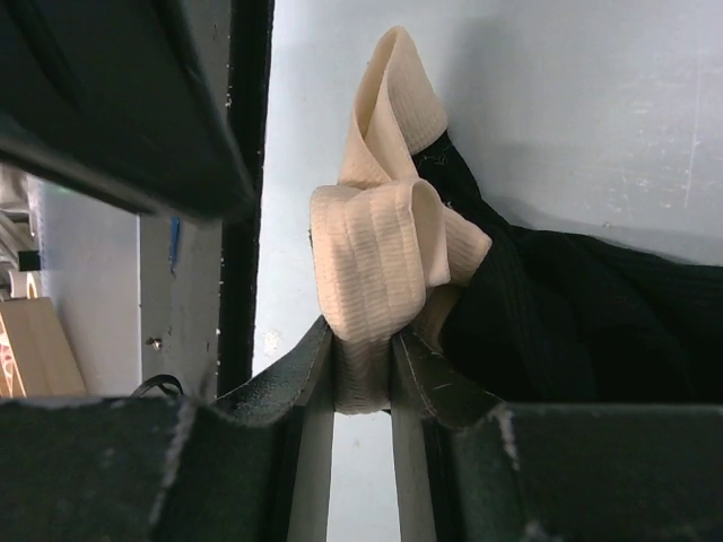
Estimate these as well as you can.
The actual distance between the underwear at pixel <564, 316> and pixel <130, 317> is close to 0.360m.
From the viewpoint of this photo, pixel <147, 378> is 0.346m away.
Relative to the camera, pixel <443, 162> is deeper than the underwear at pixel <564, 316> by 0.025m.
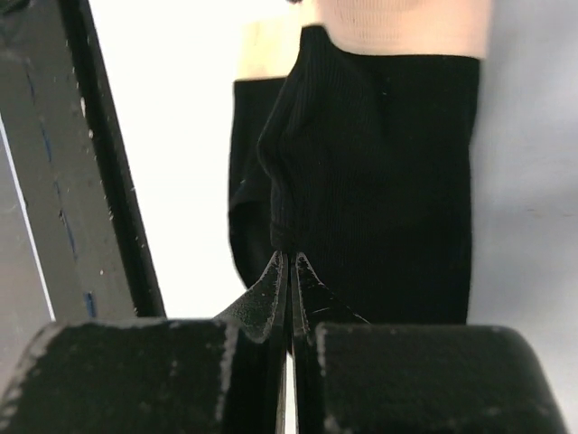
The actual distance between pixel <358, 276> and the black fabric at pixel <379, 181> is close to 0.053m.
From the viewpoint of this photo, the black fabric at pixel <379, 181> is 0.190m away.
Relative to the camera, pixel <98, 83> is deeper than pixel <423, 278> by 0.114m.
